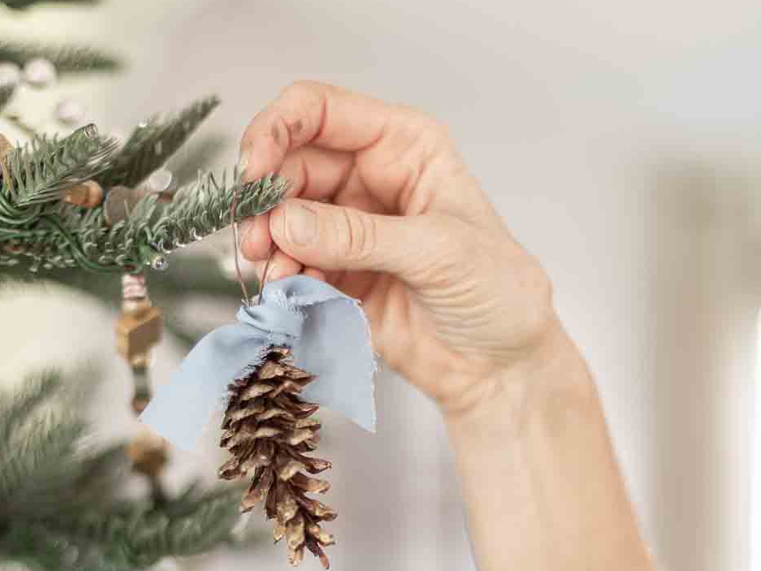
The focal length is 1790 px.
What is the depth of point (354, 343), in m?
0.790
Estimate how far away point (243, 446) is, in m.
0.772
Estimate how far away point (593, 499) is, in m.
1.064
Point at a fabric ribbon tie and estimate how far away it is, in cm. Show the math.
Location: (269, 326)
Endpoints: (140, 417), (365, 326)
Size in pixels = √((365 − 140)² + (417 − 326)²) = 243 px
Real size ≈ 10.5 cm
Depth = focal length × real size / size in pixels = 1790 × 10.5 / 243 = 77.3 cm
